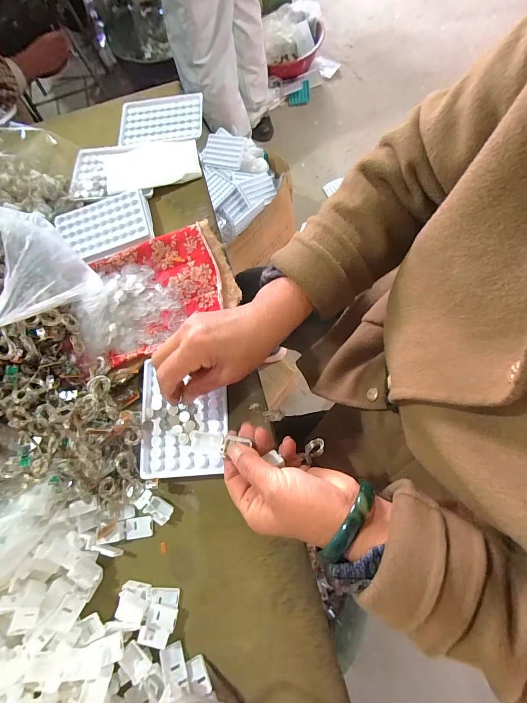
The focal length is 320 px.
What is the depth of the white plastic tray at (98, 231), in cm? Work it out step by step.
Edges: (60, 234), (147, 201)
True size ≈ 12.6 cm
Size in the image = √((147 − 60)² + (234 − 201)²) = 93 px
Depth = focal length × true size / size in the image = 320 × 12.6 / 93 = 43.4 cm
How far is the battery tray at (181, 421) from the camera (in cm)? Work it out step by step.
Edges: (150, 359), (150, 480)
True size ≈ 13.0 cm
Size in the image = 480 − 359 = 121 px
Depth = focal length × true size / size in the image = 320 × 13.0 / 121 = 34.4 cm
